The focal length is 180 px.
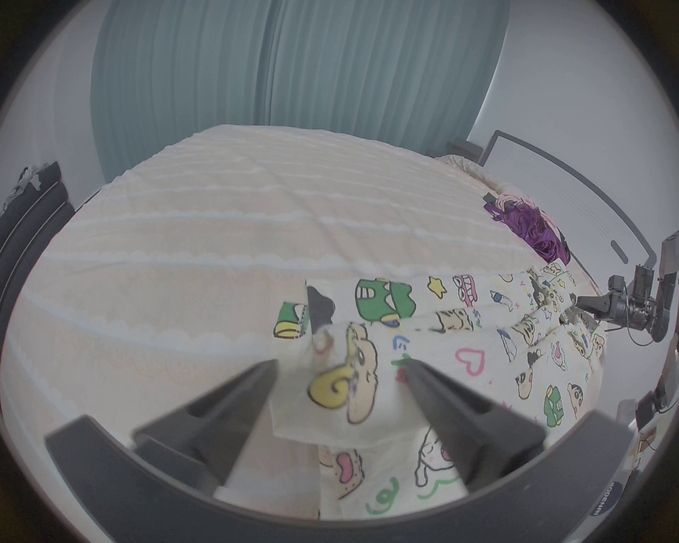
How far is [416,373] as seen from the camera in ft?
0.288

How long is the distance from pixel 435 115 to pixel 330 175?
1.605 meters

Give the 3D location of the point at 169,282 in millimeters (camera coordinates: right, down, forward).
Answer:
(-140, 9, 118)

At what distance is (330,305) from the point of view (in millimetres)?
127

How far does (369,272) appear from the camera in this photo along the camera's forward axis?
0.543ft

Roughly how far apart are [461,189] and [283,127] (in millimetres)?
874

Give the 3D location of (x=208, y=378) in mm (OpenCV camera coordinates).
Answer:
(-76, 62, 83)

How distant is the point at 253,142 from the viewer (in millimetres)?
469

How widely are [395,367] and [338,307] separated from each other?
0.054 meters

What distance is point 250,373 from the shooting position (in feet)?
0.274

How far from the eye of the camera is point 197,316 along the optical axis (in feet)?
0.350

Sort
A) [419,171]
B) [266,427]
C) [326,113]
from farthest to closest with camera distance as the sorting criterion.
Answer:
[326,113], [419,171], [266,427]

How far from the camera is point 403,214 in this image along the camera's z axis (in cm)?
27.9

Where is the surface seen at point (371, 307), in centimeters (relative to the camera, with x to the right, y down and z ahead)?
(2.3, 2.6, 13.1)

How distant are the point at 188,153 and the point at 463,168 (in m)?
1.458

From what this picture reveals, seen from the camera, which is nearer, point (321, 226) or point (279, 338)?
point (279, 338)

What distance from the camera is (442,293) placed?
0.539 feet

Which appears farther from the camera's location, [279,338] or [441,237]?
[441,237]

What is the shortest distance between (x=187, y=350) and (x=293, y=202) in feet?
0.665

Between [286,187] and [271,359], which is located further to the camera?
[286,187]

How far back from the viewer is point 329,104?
0.985 metres

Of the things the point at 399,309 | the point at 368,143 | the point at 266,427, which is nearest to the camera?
the point at 266,427

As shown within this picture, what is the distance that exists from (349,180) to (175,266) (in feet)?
1.036
